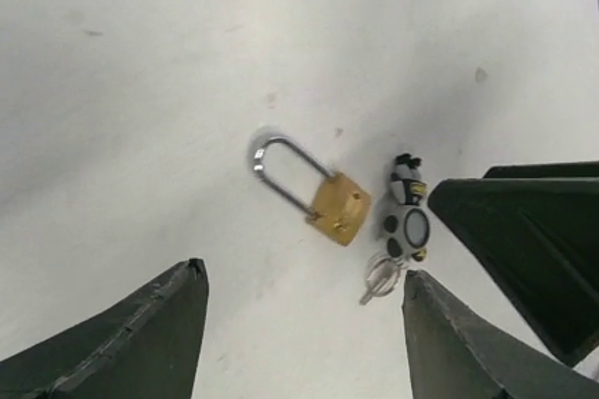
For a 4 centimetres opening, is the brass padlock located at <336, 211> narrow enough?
yes

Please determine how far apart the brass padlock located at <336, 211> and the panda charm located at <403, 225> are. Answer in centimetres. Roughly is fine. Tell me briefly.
About 5 centimetres, straight-line.

